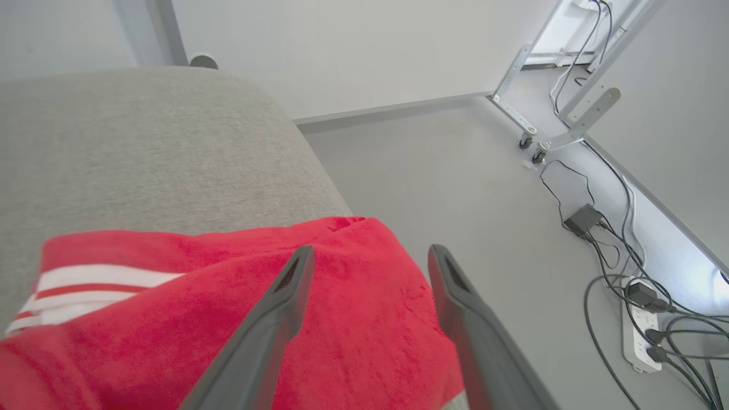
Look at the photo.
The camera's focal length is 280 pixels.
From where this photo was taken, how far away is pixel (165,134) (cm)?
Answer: Depth: 24.7 cm.
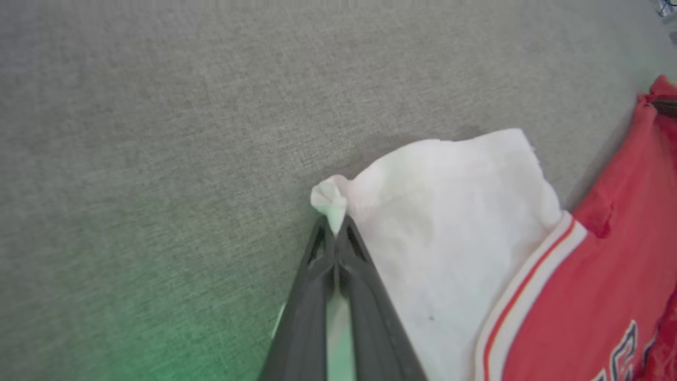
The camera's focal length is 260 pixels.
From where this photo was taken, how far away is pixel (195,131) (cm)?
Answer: Depth: 11.1 cm.
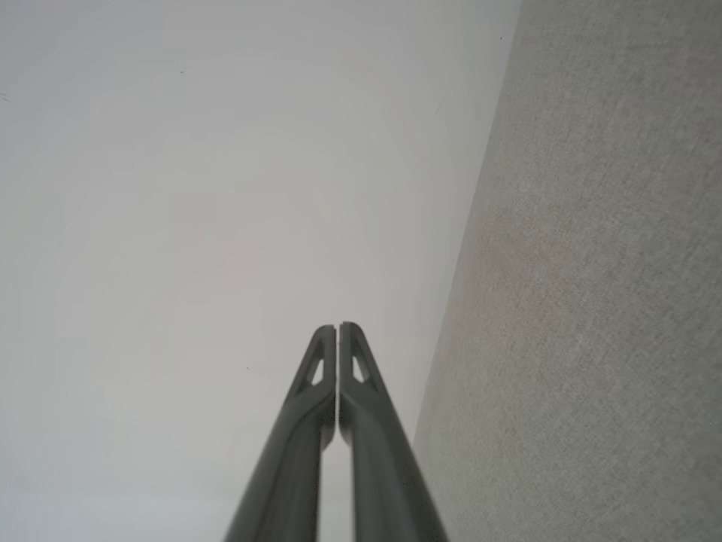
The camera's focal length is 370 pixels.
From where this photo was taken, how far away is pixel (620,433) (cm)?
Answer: Depth: 18.1 cm.
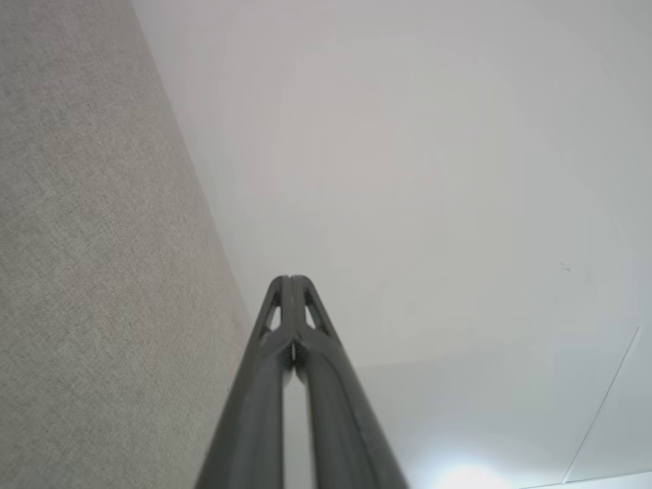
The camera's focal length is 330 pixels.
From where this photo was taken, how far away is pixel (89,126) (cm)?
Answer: Depth: 21.1 cm.
